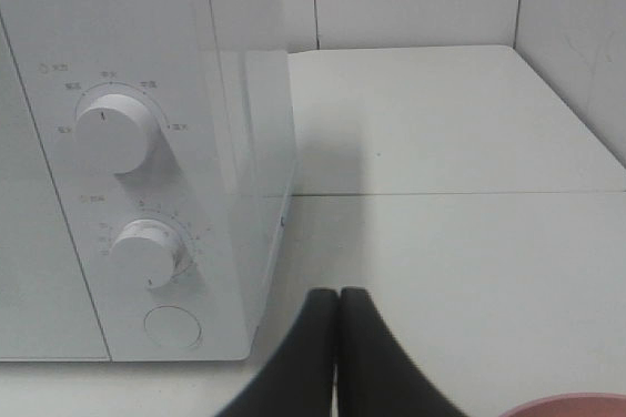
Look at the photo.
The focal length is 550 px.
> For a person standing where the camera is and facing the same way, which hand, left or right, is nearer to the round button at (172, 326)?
left
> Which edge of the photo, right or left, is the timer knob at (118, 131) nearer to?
left
